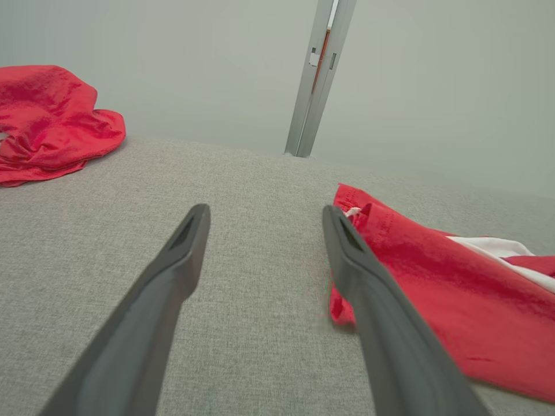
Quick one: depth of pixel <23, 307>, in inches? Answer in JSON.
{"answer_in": 6.8}
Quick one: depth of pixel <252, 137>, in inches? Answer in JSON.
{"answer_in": 29.3}
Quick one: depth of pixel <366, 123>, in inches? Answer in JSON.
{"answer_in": 29.0}
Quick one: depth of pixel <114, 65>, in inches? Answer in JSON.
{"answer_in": 24.3}
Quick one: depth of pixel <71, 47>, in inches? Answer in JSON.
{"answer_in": 23.1}
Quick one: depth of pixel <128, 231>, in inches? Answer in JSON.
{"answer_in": 9.5}
